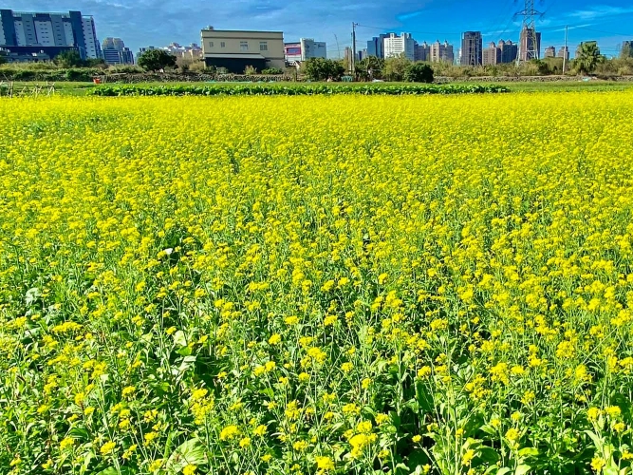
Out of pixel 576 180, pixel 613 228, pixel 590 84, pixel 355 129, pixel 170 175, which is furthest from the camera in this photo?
pixel 590 84

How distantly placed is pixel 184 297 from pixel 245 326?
123cm

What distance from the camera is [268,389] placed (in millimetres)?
3431

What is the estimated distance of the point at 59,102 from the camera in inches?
909

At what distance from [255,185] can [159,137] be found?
19.2 ft

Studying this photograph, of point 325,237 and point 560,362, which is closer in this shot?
point 560,362

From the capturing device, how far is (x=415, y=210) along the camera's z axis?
7068 millimetres

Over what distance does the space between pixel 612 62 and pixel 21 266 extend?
274ft

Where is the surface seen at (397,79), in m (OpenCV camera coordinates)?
(9.66, -18.93, 63.96)

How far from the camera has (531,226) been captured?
237 inches

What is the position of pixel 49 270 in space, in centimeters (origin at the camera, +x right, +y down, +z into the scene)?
(-284, 35, 571)

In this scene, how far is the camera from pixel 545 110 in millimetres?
18169

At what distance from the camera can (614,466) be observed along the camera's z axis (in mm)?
2613

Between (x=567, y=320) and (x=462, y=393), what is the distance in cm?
124

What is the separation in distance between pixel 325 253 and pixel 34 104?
19.7 m

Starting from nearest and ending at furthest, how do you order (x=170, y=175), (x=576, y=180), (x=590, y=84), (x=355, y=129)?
(x=576, y=180), (x=170, y=175), (x=355, y=129), (x=590, y=84)

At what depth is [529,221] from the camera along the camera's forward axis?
6.86 meters

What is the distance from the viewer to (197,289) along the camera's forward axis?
16.0ft

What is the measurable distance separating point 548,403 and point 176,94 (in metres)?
35.8

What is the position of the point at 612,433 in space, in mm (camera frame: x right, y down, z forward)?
(1543, 1021, 2776)

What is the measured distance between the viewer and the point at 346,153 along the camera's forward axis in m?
11.6

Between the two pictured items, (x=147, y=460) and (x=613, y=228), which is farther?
(x=613, y=228)

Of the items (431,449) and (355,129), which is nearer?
(431,449)
